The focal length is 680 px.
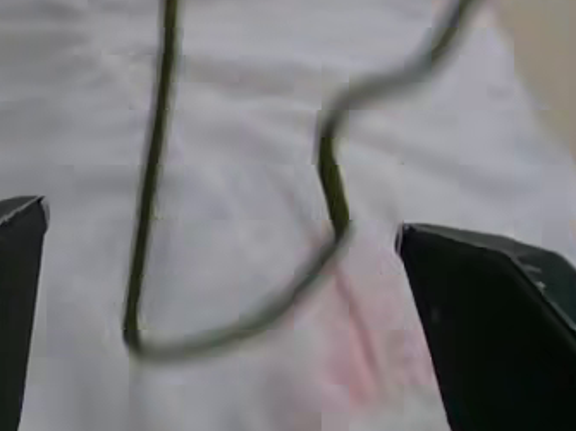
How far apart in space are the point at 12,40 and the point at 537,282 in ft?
0.89

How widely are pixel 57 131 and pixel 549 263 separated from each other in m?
0.24

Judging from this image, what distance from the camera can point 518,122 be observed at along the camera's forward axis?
0.43 metres

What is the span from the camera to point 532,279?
76mm

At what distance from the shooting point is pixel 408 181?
0.36m

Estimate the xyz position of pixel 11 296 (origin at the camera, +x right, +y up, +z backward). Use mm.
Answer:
(-32, -10, -77)

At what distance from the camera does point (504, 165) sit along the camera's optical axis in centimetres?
40.3

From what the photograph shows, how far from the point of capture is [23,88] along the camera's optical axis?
279 millimetres

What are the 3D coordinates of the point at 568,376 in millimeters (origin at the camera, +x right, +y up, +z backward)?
(26, -15, -70)

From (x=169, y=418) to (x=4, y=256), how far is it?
166 mm

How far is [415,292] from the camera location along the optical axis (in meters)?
0.10

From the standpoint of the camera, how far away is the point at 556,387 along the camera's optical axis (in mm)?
72

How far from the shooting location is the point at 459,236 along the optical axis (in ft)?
0.31

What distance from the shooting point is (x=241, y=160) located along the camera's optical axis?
0.31 m

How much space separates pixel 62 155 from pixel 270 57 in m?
0.13

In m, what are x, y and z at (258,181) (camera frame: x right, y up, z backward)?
(-0.013, 0.016, -0.312)

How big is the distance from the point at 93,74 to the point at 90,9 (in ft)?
0.12
